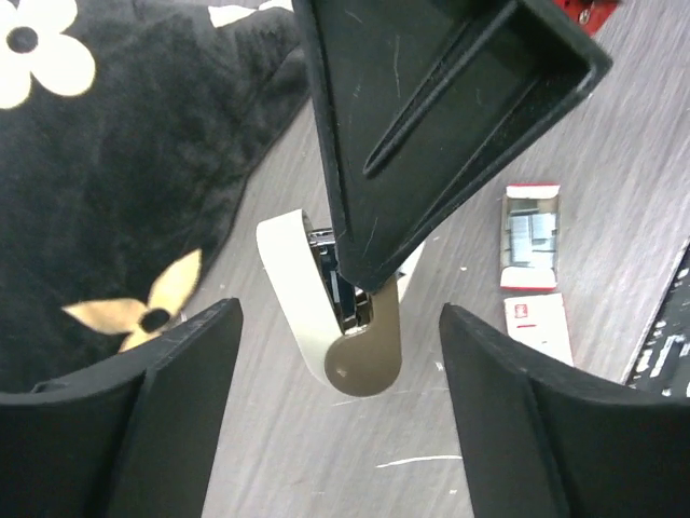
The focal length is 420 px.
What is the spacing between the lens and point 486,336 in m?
0.108

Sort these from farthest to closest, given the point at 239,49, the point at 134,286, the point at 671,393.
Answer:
the point at 134,286 → the point at 239,49 → the point at 671,393

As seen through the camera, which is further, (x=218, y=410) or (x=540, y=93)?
(x=218, y=410)

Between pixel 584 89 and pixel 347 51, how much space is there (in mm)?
51

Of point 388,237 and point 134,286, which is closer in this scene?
point 388,237

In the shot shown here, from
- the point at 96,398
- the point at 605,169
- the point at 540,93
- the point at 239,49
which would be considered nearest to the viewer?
the point at 96,398

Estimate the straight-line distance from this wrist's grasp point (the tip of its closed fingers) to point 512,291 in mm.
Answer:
211

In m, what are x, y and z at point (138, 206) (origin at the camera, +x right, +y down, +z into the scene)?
(-0.174, -0.045, 0.353)

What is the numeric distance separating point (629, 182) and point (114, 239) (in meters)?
0.399

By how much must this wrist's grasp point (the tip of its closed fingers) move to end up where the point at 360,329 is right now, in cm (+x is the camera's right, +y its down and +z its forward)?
(0.7, 0.5, -1.4)

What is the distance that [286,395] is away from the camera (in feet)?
1.266

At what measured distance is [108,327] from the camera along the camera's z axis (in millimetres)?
385

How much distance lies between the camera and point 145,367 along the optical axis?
0.278ft

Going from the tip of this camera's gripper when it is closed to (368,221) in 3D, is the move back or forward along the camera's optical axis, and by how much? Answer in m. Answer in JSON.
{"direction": "back", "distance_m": 0.033}

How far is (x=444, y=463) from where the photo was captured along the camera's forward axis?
322mm

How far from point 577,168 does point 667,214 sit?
0.214 ft

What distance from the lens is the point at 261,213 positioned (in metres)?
0.423

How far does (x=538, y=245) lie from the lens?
305 mm

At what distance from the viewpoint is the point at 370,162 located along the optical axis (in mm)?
109

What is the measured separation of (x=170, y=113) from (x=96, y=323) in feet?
0.635

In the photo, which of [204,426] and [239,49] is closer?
[204,426]

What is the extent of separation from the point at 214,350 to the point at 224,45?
313 mm

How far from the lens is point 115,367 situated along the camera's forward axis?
0.085 meters

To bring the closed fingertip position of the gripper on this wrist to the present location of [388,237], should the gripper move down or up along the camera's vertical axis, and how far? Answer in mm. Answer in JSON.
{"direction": "up", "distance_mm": 23}

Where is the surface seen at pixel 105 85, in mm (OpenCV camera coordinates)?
(-181, -132, 316)

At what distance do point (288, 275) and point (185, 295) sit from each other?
0.336 m

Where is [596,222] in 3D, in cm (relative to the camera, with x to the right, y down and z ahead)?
(18.0, -2.7, 30.0)
